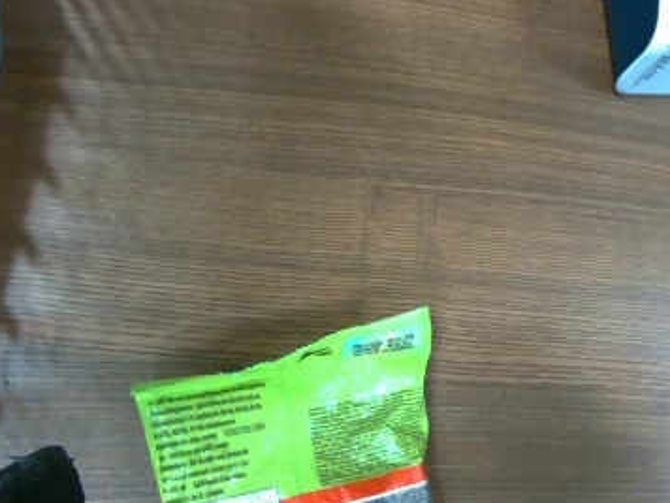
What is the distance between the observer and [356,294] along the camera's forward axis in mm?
326

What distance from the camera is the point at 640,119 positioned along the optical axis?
37.4 centimetres

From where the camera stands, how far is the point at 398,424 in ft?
0.96

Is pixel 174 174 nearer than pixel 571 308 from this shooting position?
Yes

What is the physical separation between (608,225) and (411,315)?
0.15 m

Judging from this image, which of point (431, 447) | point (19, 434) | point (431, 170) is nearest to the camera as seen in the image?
point (19, 434)

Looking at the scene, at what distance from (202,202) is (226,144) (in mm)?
34

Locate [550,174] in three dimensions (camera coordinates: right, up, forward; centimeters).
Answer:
(12.9, 4.6, 35.7)

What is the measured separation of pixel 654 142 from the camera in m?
0.37

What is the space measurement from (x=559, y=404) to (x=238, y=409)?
0.591ft

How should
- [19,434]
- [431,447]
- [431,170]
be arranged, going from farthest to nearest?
[431,170], [431,447], [19,434]

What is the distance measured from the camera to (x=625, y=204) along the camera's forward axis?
36.3 cm

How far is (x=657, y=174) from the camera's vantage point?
370 mm

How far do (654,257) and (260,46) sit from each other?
26.4 cm

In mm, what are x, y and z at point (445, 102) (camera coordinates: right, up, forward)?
(64, 86, 353)

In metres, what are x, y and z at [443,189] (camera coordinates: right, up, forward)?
(0.062, 0.035, 0.344)

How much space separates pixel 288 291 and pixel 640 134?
0.796 feet

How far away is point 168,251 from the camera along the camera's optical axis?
314 mm

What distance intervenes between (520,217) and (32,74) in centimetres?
26.8

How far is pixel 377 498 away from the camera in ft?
0.93

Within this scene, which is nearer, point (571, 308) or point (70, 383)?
point (70, 383)

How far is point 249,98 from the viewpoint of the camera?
33.4cm

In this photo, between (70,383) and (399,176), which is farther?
(399,176)
